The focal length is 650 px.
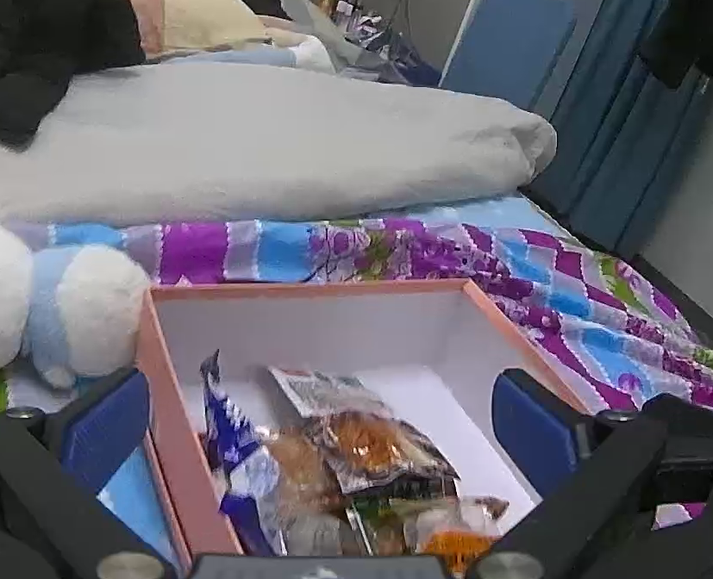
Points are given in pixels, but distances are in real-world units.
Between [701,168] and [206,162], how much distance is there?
2172 mm

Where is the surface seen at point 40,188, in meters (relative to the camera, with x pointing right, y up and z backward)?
(-0.345, 0.106, -0.641)

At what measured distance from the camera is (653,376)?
0.812 m

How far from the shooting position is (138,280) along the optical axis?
515 millimetres

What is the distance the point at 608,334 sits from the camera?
0.834m

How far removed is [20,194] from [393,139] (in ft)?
2.018

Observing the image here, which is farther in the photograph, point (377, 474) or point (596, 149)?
point (596, 149)

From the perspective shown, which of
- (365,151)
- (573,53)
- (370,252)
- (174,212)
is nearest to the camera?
(174,212)

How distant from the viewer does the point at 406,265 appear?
82.7cm

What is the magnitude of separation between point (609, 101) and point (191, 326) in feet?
7.704

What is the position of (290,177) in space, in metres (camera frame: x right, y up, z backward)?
(-0.085, 0.146, -0.831)

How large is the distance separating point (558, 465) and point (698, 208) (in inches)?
101.97

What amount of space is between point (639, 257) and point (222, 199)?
2.285 m

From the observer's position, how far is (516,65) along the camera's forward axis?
187.2 cm

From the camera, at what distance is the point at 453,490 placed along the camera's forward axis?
0.499m

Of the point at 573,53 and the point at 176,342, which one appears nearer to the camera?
the point at 176,342

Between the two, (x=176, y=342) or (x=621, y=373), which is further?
(x=621, y=373)

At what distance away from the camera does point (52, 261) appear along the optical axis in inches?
19.60

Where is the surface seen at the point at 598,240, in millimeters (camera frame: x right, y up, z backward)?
(1019, 190, -2585)

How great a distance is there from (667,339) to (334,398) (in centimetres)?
57.1

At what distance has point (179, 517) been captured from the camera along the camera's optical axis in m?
0.423

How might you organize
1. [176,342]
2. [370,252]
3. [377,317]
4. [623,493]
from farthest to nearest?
[370,252], [377,317], [176,342], [623,493]

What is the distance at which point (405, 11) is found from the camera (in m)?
2.200
